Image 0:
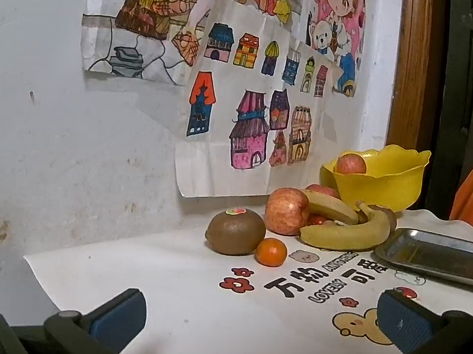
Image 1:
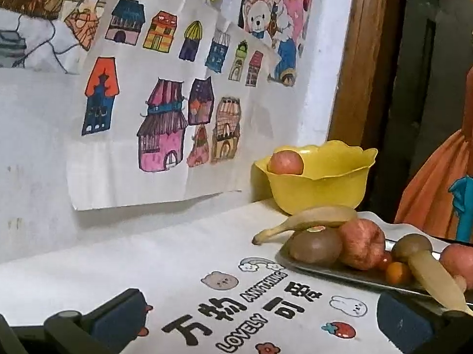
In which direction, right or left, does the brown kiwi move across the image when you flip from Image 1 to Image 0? left
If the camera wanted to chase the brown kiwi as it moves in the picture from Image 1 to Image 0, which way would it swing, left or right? left
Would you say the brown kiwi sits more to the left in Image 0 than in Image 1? yes
